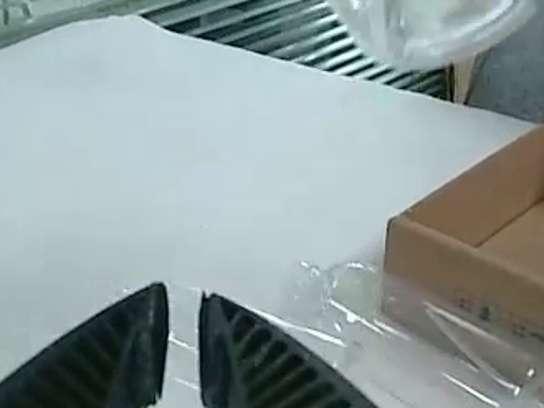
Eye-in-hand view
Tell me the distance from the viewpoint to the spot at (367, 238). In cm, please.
43.0 cm.

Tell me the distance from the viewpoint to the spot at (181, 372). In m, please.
0.326 m.

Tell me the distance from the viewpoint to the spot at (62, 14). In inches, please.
34.6 in.

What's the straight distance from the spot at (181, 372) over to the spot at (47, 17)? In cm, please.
65.3 cm.

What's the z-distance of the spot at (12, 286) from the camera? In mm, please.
387 mm.

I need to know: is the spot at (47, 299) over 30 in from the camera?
No.

